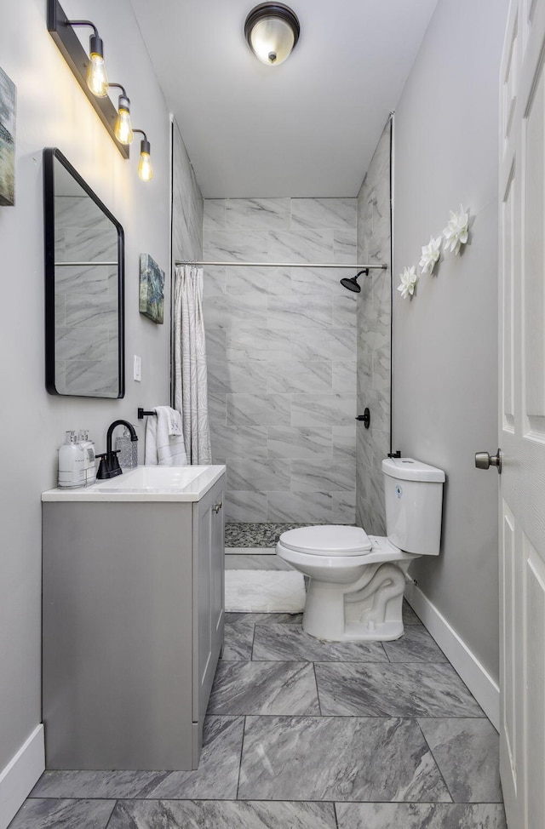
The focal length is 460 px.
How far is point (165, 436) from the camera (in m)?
2.213
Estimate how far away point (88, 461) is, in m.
1.385
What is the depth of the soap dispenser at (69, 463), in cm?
129.7
